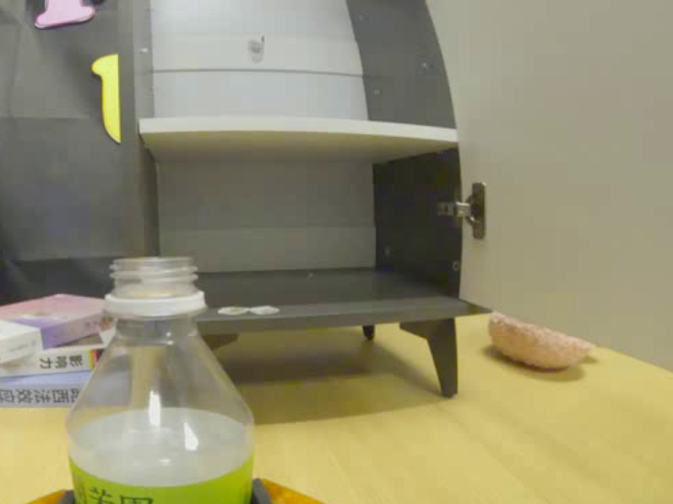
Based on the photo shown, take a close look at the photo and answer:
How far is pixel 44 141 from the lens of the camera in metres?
0.862

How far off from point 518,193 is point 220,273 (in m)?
0.451

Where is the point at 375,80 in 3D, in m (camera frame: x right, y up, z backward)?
(0.089, 0.321, -0.692)

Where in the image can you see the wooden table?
(506,465)

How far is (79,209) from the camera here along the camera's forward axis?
88.3cm

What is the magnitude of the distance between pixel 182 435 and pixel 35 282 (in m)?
0.986

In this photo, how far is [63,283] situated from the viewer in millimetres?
860

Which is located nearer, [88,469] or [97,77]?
[88,469]

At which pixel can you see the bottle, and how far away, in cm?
(163, 477), 9.3 cm

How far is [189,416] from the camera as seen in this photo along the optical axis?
10.7 cm

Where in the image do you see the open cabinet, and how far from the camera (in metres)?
(284, 96), 0.695 metres

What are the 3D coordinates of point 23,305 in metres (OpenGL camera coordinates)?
(-0.484, -0.099, -0.545)

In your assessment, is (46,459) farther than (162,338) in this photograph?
Yes

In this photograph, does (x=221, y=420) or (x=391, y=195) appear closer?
(x=221, y=420)

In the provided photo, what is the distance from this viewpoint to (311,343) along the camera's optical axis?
741 mm

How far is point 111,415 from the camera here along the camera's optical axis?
0.099m

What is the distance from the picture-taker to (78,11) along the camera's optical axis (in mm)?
937

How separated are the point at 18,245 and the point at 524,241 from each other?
1.021 m

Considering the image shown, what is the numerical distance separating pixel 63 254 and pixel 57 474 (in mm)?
741

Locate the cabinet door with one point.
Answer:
(588,111)

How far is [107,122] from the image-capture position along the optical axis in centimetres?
93.1
